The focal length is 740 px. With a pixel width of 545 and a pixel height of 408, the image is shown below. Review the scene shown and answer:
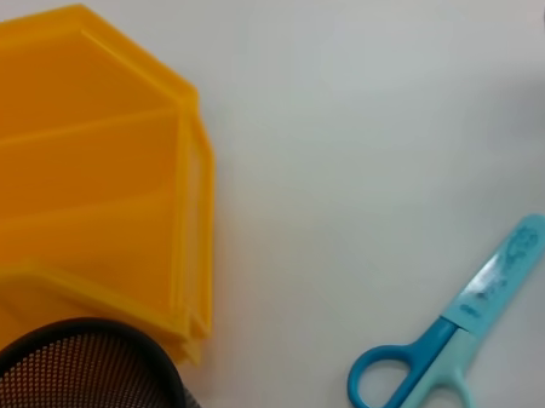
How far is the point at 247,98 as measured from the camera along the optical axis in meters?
0.44

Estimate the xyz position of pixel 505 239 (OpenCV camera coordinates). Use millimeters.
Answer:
(104, 16, 338)

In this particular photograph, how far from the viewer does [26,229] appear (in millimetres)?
407

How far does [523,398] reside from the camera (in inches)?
11.66

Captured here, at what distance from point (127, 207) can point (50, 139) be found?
5.8 cm

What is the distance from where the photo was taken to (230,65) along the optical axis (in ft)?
1.50

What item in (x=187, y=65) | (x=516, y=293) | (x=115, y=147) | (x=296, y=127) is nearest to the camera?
(x=516, y=293)

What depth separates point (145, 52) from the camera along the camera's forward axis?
34.6 centimetres

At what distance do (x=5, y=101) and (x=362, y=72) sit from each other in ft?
0.64

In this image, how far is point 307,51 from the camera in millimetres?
449

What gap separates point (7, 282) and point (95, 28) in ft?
0.44

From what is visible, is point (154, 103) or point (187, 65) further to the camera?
point (187, 65)

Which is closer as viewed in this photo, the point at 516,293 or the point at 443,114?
the point at 516,293

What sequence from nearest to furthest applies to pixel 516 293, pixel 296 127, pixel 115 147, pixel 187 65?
pixel 516 293 < pixel 115 147 < pixel 296 127 < pixel 187 65

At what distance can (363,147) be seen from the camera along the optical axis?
394 mm

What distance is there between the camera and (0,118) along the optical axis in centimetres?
35.4

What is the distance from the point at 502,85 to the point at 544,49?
0.107ft

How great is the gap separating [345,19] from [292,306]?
0.651 ft

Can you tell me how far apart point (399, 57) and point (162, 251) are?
0.17 m

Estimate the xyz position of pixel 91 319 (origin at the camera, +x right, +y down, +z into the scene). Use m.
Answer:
(-0.059, 0.038, 0.238)

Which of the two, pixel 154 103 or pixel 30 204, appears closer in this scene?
pixel 154 103

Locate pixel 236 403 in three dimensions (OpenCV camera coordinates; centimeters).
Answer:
(-1.6, 8.8, 32.0)

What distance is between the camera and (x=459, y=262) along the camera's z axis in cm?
34.0
